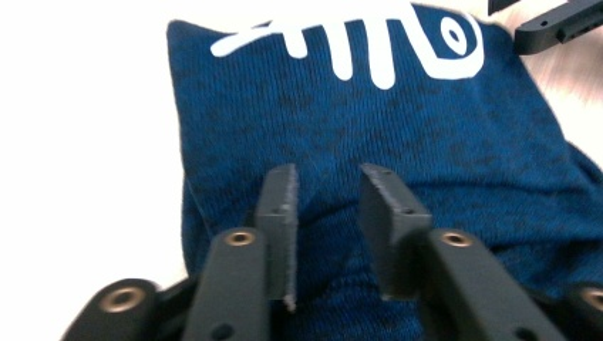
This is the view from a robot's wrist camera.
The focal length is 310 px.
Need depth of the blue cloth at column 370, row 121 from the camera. Approximately 127 millimeters.
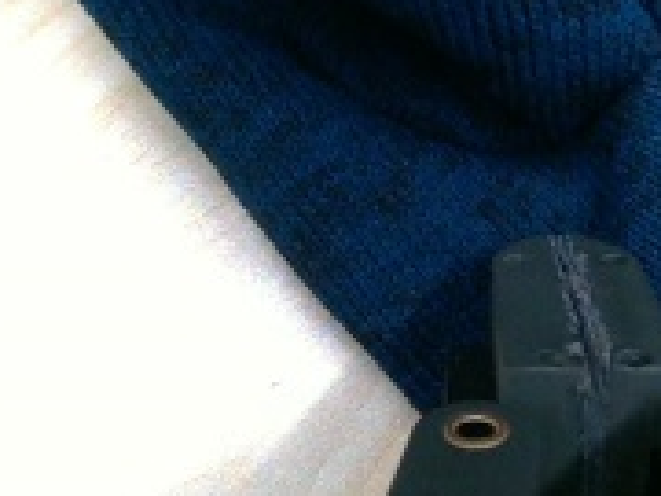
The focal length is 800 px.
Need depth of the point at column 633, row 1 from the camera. Approximately 94 millimeters.
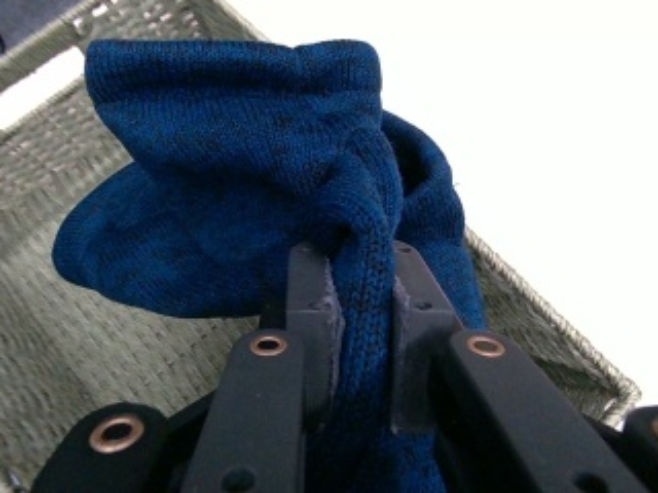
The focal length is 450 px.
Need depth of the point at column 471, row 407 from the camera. Approximately 63 millimeters.
